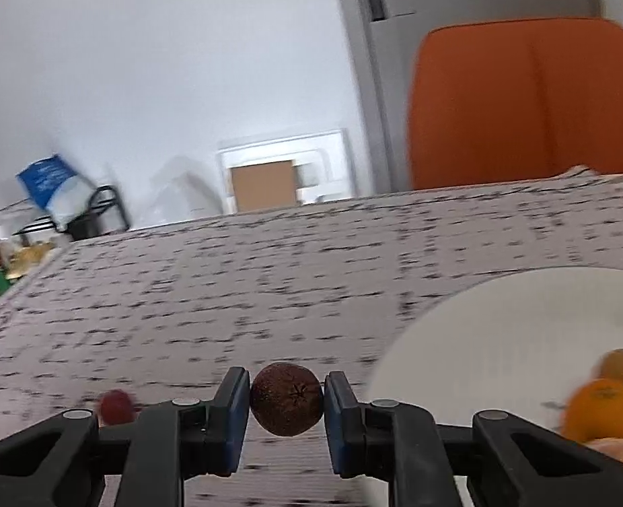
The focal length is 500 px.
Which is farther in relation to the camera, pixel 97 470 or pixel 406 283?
pixel 406 283

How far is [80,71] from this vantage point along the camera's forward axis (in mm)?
1737

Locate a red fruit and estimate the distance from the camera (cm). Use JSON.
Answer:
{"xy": [115, 407], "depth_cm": 26.4}

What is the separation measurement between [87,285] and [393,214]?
0.307m

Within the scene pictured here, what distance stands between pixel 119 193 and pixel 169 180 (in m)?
0.249

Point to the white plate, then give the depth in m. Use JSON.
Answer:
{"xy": [510, 326], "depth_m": 0.252}

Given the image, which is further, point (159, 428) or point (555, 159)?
point (555, 159)

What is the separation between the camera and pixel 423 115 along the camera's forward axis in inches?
25.90

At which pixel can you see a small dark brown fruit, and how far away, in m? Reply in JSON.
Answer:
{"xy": [286, 398], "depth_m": 0.126}

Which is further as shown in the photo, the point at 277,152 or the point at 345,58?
the point at 277,152

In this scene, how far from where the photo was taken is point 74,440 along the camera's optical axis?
0.249ft

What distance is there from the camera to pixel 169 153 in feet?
6.080

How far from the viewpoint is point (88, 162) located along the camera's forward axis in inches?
75.70

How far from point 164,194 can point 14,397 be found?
1.538 meters

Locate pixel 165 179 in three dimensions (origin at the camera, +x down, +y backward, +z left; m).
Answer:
(-0.293, -1.908, 0.574)

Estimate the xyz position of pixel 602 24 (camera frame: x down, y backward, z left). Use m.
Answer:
(-0.374, -0.660, -0.480)

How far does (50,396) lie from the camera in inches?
11.85

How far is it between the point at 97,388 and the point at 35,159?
2025 mm

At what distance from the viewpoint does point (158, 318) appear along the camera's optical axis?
1.224ft

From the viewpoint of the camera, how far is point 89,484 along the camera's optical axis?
7.6 cm
